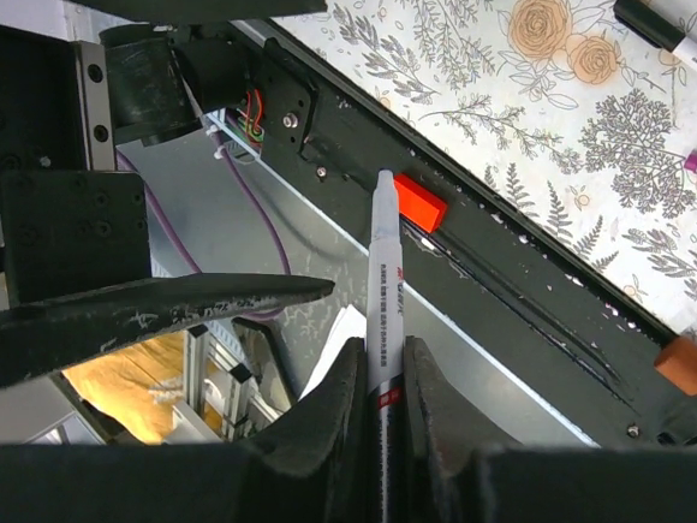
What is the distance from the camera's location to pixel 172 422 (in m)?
1.083

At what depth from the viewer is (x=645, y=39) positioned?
0.277m

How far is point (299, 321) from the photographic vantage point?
66.0 cm

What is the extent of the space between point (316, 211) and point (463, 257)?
172 mm

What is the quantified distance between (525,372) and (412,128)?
0.232 metres

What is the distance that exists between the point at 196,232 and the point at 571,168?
53.0 cm

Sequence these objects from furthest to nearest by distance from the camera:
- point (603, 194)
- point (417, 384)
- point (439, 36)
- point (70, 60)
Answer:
point (439, 36), point (603, 194), point (70, 60), point (417, 384)

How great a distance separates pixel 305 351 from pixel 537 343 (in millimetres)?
341

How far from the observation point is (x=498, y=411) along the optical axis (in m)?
0.493

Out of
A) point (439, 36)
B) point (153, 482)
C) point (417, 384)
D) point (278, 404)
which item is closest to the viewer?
point (153, 482)

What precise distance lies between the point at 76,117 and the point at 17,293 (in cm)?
6.4

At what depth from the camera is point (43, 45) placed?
0.589 feet

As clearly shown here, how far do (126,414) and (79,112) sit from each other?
1067 mm

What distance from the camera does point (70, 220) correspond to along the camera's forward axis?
17.4cm

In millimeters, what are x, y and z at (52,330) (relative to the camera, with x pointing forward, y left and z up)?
(141, 77, -18)

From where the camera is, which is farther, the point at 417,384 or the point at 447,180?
the point at 447,180

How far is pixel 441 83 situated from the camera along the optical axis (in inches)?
15.02

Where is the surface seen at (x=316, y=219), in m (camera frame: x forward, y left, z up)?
(0.546, 0.032, 0.043)

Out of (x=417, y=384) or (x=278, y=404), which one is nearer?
(x=417, y=384)

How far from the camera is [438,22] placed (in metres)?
0.362

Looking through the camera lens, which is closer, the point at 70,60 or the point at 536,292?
the point at 70,60

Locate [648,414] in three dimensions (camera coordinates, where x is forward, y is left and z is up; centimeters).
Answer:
(38.1, -23.3, -11.9)

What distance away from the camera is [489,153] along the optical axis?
379mm
